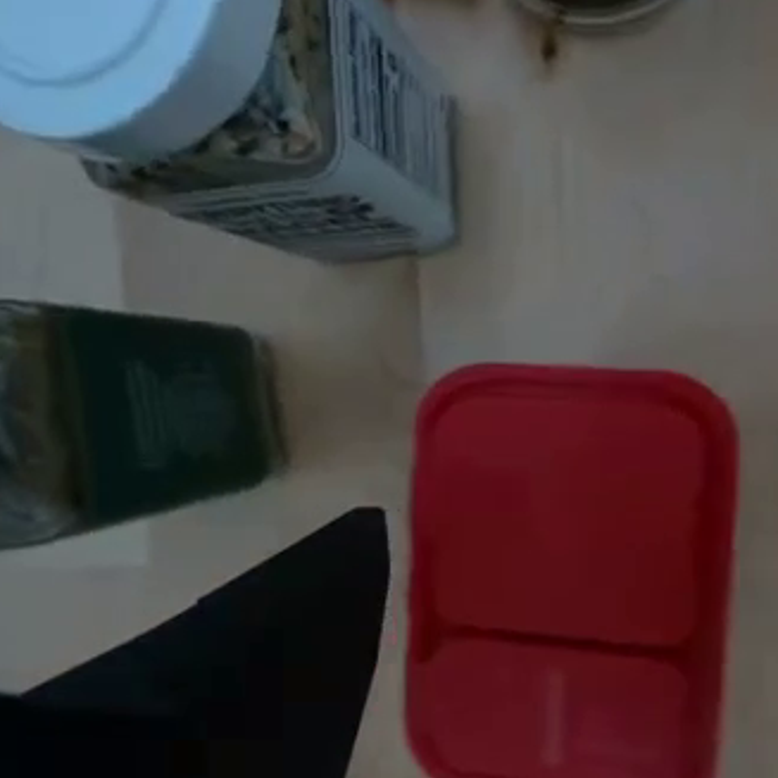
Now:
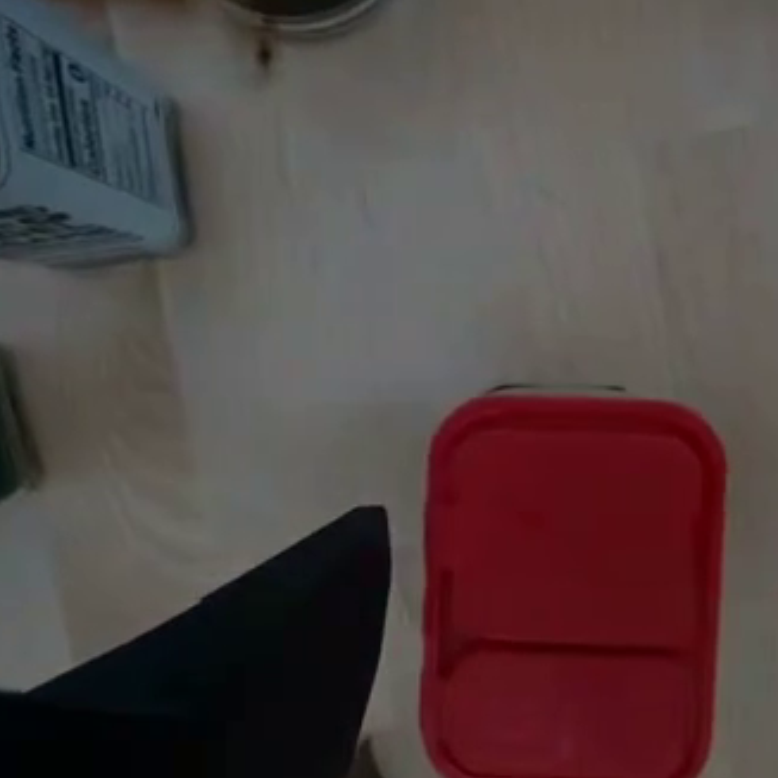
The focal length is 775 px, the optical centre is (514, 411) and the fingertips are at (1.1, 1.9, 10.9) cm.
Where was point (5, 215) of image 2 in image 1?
[317, 204]
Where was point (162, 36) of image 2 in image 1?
[446, 30]
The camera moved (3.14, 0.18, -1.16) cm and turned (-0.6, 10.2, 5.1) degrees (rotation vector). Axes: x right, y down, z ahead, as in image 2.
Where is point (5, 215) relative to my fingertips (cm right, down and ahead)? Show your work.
Same point in image 1: (317, 204)
Lens distortion: small
Without the rotation = (317, 204) rotated by (0.6, -10.2, -5.1) degrees = (141, 207)
Shift in x = 141 − 5 = 136 px
Pixels from centre = 141 − 514 = -373 px
Depth = (focal length × move right − pixels from centre × move ahead) ÷ shift = (775 × 3.14 − (-373) × (-1.16)) ÷ 136 = (2433.5 − 432.68) ÷ 136 = 2000.82 ÷ 136 = 14.7 cm
Right of the camera ≈ -9.8 cm
Down from the camera ≈ -3.8 cm
From the fingertips = (right, down, depth) − fingertips = (-9.8, -3.8, 14.7) − (1.1, 1.9, 10.9) = (-10.9, -5.7, 3.8) cm
Would the fingertips close on that exact spot? no
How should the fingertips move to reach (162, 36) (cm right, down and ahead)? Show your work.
Same point in image 1: (446, 30)
Lens distortion: small
Without the rotation = (446, 30) rotated by (0.6, -10.2, -5.1) degrees = (267, 20)
Shift in x = 267 − 162 = 105 px
Pixels from centre = 267 − 514 = -247 px
Depth = (focal length × move right − pixels from centre × move ahead) ÷ shift = (775 × 3.14 − (-247) × (-1.16)) ÷ 105 = (2433.5 − 286.52) ÷ 105 = 2146.98 ÷ 105 = 20.4 cm
Right of the camera ≈ -9.4 cm
Down from the camera ≈ -10.0 cm
From the fingertips = (right, down, depth) − fingertips = (-9.4, -10.0, 20.4) − (1.1, 1.9, 10.9) = (-10.5, -11.9, 9.5) cm
Would the fingertips close on that exact spot? no
